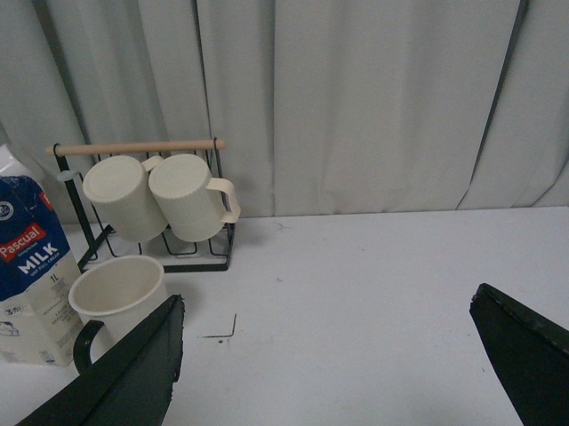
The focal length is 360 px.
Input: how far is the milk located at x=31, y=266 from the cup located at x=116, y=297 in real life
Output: Around 0.102 metres
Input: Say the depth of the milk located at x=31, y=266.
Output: Around 0.333 metres
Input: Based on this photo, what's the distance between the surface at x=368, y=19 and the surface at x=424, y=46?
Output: Around 0.086 metres
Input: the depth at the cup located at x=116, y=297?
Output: Around 0.413 metres
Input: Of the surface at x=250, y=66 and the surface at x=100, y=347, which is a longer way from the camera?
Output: The surface at x=250, y=66
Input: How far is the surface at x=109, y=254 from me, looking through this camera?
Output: Around 0.546 metres
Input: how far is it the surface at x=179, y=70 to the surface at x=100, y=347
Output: Around 0.347 metres
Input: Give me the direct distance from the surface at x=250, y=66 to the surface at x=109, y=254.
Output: Around 0.352 metres
